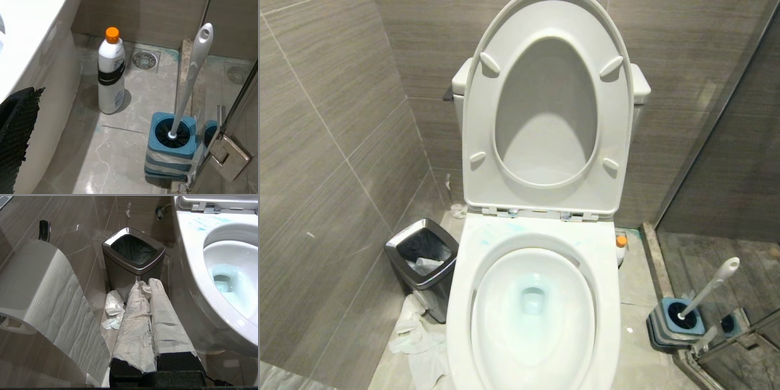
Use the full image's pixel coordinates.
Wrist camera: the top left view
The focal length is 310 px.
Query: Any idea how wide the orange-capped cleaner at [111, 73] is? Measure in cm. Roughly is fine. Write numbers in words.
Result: Seven centimetres
